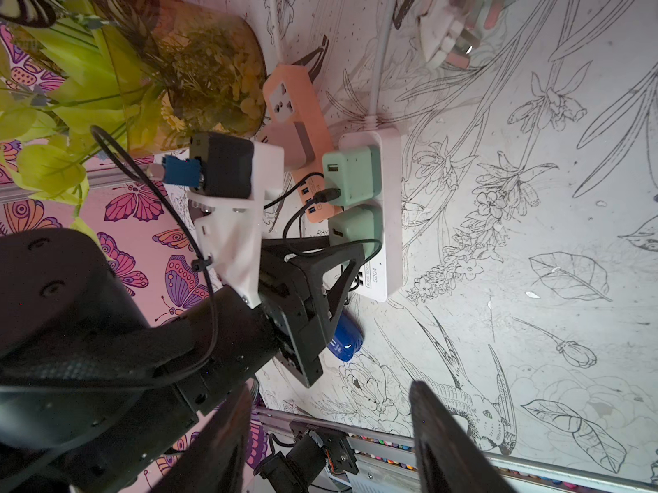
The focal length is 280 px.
Which has the larger depth value, the spot at pixel <202, 323> or the spot at pixel <586, 284>?
the spot at pixel <586, 284>
Which lies at a shorter distance from the camera: the spot at pixel <432, 374> or the spot at pixel <583, 84>?
the spot at pixel <583, 84>
Assess if the spot at pixel <302, 422> is at a larger distance from the camera than the spot at pixel <507, 243>.
yep
I want to know how far the spot at pixel <432, 374> is from the spot at pixel <586, 284>. Report lengths in inches.
about 6.9 in
So how far away from us is the spot at pixel <336, 252> in this picture? Report lengths in inches.
about 8.2 in
what is distance between the spot at pixel <507, 243> and the spot at pixel <336, 252>
Report lengths in inches.
about 5.4 in
